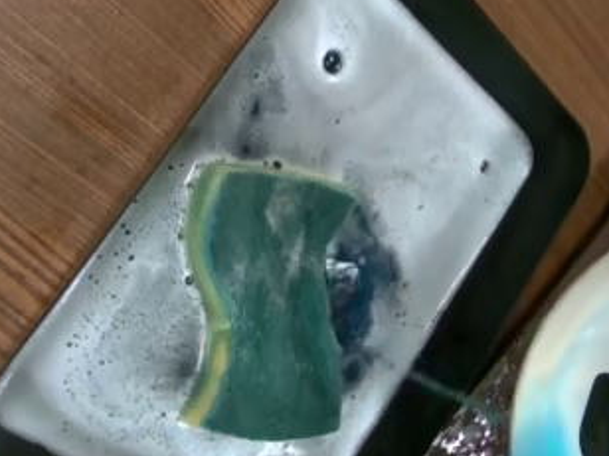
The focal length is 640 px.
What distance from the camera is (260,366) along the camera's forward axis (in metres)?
0.27

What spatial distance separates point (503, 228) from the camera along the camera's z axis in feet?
1.18

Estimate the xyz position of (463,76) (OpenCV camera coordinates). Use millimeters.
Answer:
(83, -80, 336)

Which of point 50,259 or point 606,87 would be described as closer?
point 50,259

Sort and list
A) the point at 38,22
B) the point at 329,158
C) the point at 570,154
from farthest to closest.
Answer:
1. the point at 570,154
2. the point at 329,158
3. the point at 38,22

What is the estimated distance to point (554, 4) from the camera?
1.201 feet

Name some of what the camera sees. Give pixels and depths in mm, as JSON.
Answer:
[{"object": "soapy tray", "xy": [127, 360], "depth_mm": 273}]

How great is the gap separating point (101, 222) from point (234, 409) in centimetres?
9.6

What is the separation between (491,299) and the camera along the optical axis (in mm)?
348

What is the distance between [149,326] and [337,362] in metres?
0.08

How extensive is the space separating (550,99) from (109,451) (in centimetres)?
28.9

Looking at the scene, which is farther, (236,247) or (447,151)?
(447,151)

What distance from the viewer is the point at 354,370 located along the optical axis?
0.33 m

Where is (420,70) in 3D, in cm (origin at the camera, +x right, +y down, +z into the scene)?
(5.8, -8.0, 32.3)

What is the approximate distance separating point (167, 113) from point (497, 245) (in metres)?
0.19

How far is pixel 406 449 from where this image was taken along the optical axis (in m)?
0.33

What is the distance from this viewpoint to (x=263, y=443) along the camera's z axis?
308 millimetres

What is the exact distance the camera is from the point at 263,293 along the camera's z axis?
270 millimetres
